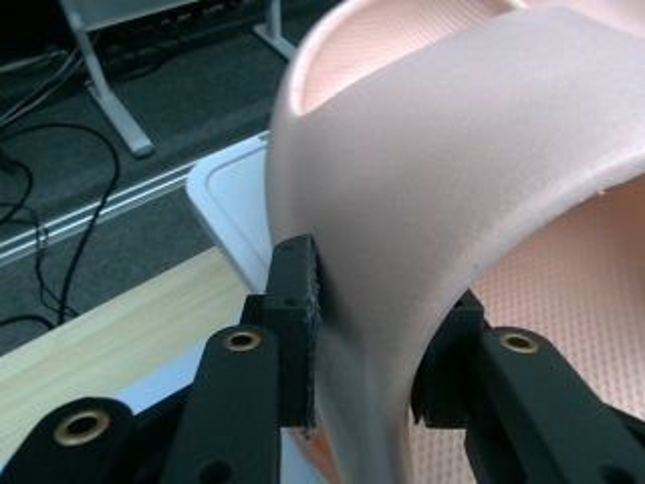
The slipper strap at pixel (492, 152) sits 84 mm from the camera.
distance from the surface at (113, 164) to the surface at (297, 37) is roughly 1020 mm
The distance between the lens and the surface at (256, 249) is 186 mm.
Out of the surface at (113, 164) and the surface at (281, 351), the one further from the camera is the surface at (113, 164).
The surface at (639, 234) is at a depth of 179 mm.
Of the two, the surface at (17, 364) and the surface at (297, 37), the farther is the surface at (297, 37).
